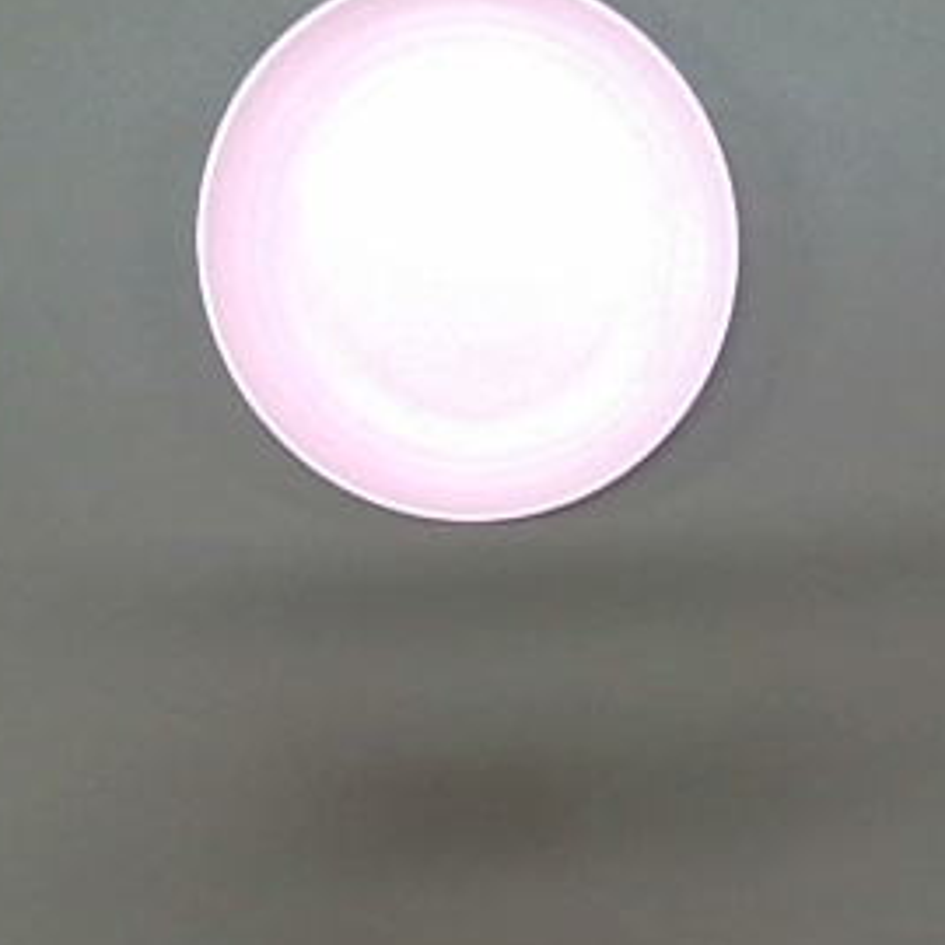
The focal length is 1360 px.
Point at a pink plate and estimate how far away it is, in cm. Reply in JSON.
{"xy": [467, 201], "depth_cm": 50.3}
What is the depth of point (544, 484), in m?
0.515
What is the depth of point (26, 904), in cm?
57.4
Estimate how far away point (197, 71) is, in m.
0.498
